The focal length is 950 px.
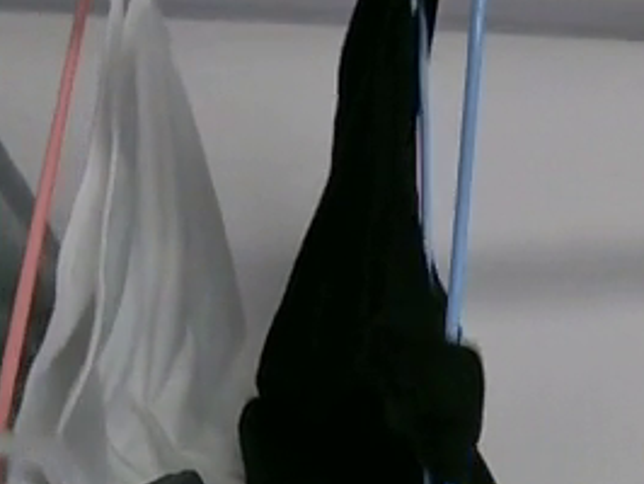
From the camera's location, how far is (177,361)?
0.56m

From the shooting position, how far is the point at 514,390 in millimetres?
617

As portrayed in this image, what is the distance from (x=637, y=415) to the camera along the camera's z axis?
60.9 centimetres

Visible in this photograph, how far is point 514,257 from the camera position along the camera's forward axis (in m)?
0.67

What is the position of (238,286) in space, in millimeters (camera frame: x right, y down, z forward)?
(-53, 31, 651)

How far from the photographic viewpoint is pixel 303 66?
0.76 meters

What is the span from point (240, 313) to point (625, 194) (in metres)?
0.31

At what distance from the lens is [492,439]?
0.60 metres

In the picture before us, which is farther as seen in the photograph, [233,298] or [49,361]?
[233,298]

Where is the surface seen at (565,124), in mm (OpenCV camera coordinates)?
(190, -92, 742)

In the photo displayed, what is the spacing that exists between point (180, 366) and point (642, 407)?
11.92 inches

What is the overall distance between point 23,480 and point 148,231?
16.3cm

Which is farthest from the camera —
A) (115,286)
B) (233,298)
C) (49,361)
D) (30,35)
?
(30,35)

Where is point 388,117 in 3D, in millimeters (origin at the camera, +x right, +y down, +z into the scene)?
(25, -44, 348)

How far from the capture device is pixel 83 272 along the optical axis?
1.280 feet

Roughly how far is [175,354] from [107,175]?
0.546 ft

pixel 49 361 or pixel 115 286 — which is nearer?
pixel 49 361

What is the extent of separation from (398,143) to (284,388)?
7.32 inches

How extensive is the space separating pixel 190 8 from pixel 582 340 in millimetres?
399

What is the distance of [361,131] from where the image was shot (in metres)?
0.37

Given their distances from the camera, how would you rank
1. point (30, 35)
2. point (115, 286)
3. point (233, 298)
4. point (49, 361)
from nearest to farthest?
point (49, 361)
point (115, 286)
point (233, 298)
point (30, 35)

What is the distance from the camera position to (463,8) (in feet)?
2.60
